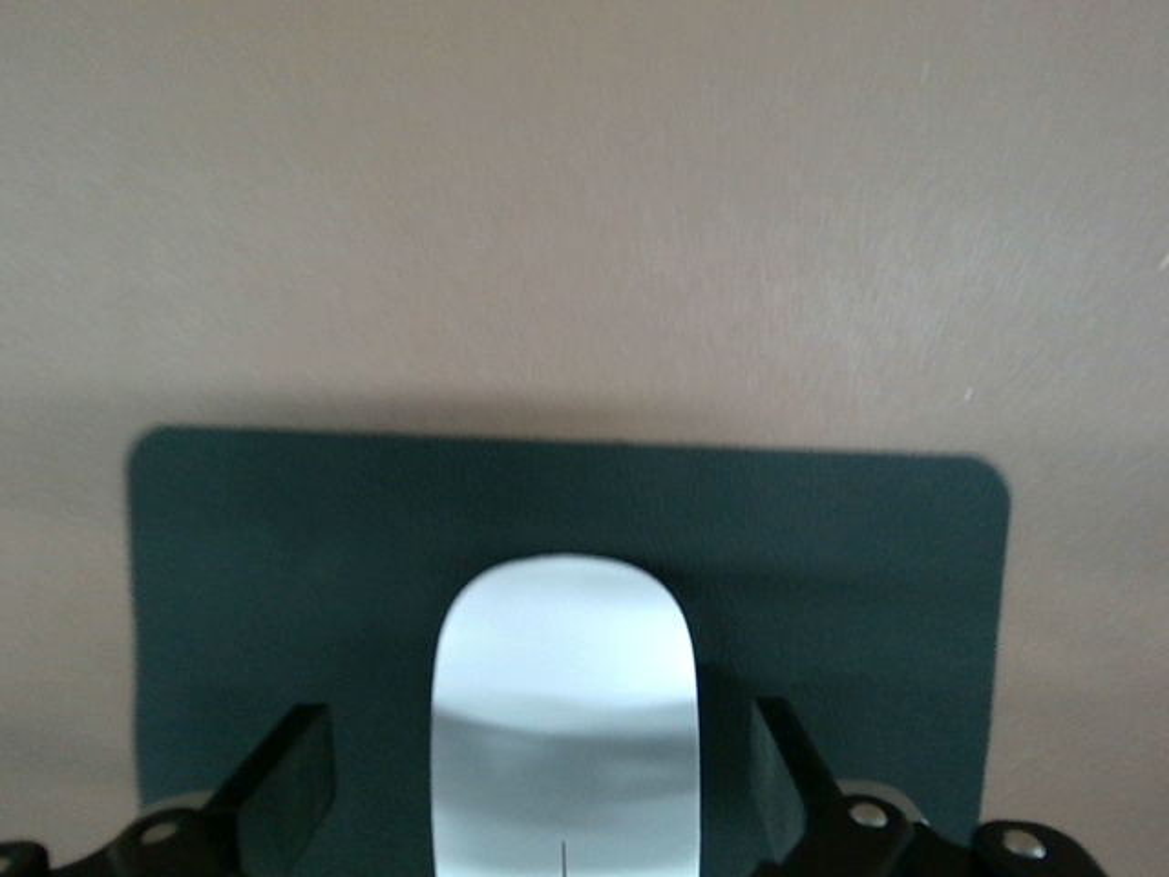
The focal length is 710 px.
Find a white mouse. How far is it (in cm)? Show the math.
Location: (563, 702)
Endpoints: (431, 716), (698, 716)
Apparent size = 698 - 431 = 267 px
True size ≈ 5.8 cm
Distance from the camera = focal length · true size / apparent size = 710 · 5.8 / 267 = 15.4 cm
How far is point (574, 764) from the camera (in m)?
0.151
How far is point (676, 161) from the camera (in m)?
0.155
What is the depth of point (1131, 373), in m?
0.155
